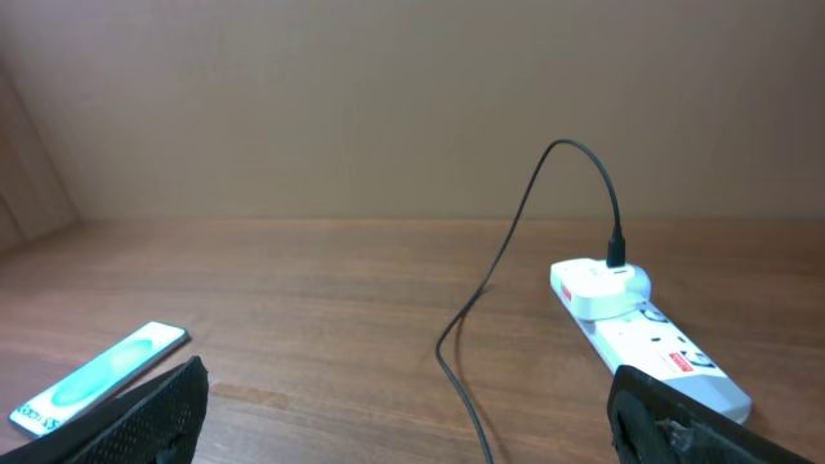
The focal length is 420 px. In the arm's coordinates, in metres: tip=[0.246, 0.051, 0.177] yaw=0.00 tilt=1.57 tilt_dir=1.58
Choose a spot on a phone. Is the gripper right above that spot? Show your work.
Phone: at (119, 365)
Spot straight below the gripper: below the picture
Gap right in the picture ≈ -0.316 m
Gap up in the picture ≈ 0.244 m
Picture right, in the arm's axes = (cos(yaw), sin(yaw)) = (cos(0.00), sin(0.00)) = (1.000, 0.000)
Picture up, in the arm's axes = (-sin(yaw), cos(yaw)) = (0.000, 1.000)
Move = gap right · picture right + gap up · picture up = -0.316 · (1.000, 0.000) + 0.244 · (0.000, 1.000) = (-0.316, 0.244) m
Target = tip + move = (0.246, 0.051) + (-0.316, 0.244) = (-0.070, 0.295) m
Distance to move = √((-0.316)² + 0.244²) = 0.399 m
Lined up (within 0.02 m)? 0.399 ≥ 0.02, so no
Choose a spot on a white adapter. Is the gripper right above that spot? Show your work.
White adapter: at (602, 291)
Spot straight below the gripper: below the picture
Gap right in the picture ≈ 0.141 m
Gap up in the picture ≈ 0.221 m
Picture right, in the arm's axes = (cos(yaw), sin(yaw)) = (cos(0.00), sin(0.00)) = (1.000, 0.000)
Picture up, in the arm's axes = (-sin(yaw), cos(yaw)) = (0.000, 1.000)
Move = gap right · picture right + gap up · picture up = 0.141 · (1.000, 0.000) + 0.221 · (0.000, 1.000) = (0.141, 0.221) m
Target = tip + move = (0.246, 0.051) + (0.141, 0.221) = (0.387, 0.272) m
Distance to move = √(0.141² + 0.221²) = 0.262 m
Lined up (within 0.02 m)? 0.262 ≥ 0.02, so no
